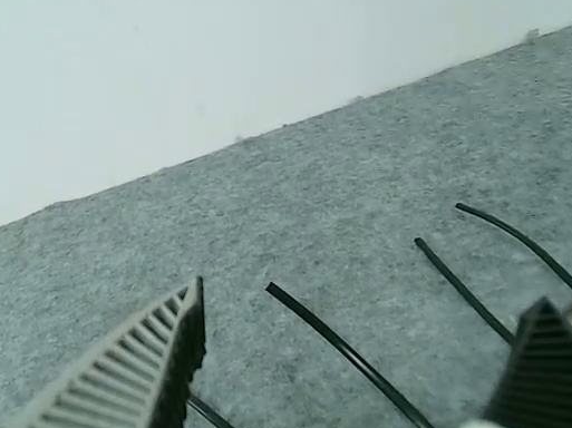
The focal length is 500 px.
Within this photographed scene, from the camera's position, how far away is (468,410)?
226 mm

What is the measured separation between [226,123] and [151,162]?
0.079 metres

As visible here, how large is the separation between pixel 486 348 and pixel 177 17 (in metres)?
0.329

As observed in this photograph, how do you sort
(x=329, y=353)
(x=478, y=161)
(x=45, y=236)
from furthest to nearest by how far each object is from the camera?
(x=45, y=236)
(x=478, y=161)
(x=329, y=353)

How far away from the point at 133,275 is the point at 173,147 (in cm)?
15.2

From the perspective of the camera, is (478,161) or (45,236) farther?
(45,236)

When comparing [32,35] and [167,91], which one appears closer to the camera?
[32,35]

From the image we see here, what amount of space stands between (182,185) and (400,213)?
7.61 inches

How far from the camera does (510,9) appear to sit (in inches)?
19.20

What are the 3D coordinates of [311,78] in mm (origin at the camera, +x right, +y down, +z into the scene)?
(24, -125, 464)

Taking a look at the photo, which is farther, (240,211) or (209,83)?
(209,83)

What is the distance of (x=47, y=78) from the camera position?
39.7cm

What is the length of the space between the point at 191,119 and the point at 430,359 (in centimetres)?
29.9

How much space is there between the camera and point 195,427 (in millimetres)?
247

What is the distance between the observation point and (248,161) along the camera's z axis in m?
0.440

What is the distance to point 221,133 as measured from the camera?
466 millimetres

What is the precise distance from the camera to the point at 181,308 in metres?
0.110

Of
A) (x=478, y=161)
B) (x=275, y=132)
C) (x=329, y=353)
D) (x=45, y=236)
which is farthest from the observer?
(x=275, y=132)

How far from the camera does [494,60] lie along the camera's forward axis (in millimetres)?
489

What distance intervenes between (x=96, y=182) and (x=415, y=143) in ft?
0.929

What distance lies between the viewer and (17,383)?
0.295 metres

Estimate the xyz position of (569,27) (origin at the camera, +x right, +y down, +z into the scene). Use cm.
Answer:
(28.0, -18.5, 51.2)

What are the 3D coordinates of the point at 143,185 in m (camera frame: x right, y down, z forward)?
(-0.130, -0.026, 0.450)
